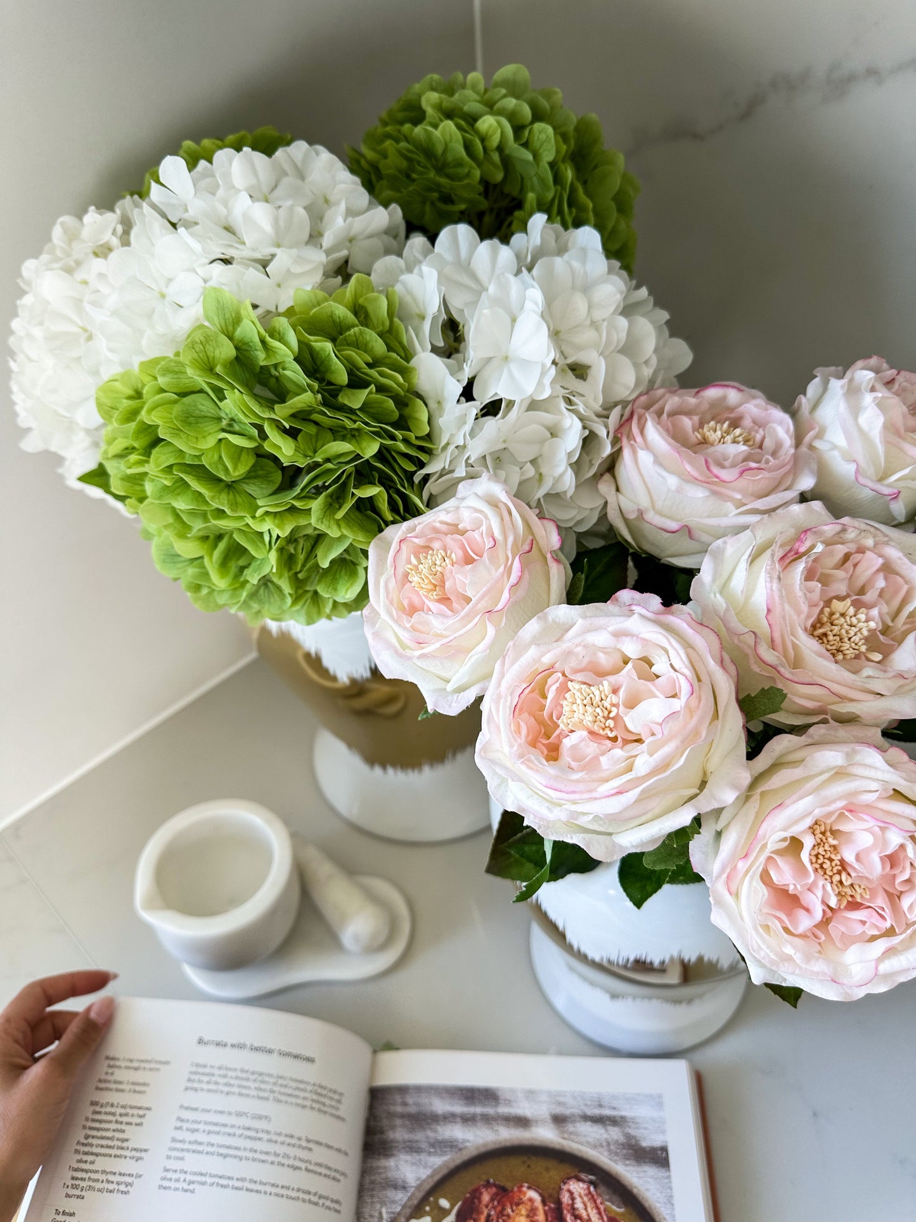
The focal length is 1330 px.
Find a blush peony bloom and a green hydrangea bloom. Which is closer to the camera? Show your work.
Blush peony bloom: at (613, 725), depth ≈ 51.6 cm
Green hydrangea bloom: at (272, 450), depth ≈ 60.7 cm
Comparison: 51.6 < 60.7
Closer: blush peony bloom
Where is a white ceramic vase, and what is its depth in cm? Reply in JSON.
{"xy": [632, 963], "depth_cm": 70.1}
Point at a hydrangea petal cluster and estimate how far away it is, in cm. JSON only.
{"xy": [172, 269], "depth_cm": 63.9}
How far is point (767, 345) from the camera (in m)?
0.83
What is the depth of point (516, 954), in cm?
84.2
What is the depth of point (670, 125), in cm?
80.8
